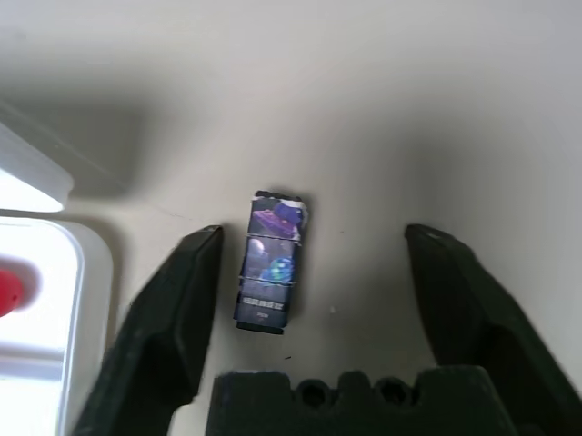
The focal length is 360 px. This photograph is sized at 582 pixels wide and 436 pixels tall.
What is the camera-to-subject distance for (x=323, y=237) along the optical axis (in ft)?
0.407

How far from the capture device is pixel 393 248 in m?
0.123

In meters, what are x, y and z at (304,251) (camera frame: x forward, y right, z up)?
(0.125, 0.006, -0.012)

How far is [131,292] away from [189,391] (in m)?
0.053

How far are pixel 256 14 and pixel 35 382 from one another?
15.0cm

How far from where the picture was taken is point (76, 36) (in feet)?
0.444

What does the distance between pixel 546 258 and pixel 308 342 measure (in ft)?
0.277

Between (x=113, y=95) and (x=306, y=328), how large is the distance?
0.362ft

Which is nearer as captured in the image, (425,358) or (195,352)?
(195,352)

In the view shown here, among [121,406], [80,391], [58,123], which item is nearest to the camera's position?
[121,406]

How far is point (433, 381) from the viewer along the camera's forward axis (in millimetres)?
61

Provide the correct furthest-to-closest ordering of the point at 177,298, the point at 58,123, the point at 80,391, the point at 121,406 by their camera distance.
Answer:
the point at 58,123 → the point at 80,391 → the point at 177,298 → the point at 121,406

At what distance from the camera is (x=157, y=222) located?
0.126 metres

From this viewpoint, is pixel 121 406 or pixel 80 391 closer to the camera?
pixel 121 406

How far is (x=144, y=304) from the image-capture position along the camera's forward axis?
0.265 ft

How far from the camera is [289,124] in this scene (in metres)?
0.127

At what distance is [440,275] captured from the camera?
100mm

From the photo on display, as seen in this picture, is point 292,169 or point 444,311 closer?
point 444,311

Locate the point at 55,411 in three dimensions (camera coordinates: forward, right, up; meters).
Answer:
(0.116, -0.075, -0.064)

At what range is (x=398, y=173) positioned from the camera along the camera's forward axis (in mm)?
124

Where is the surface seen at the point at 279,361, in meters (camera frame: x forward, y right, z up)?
(0.120, -0.002, -0.048)

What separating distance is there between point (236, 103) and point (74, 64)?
65 mm

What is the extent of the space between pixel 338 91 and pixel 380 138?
0.90 inches
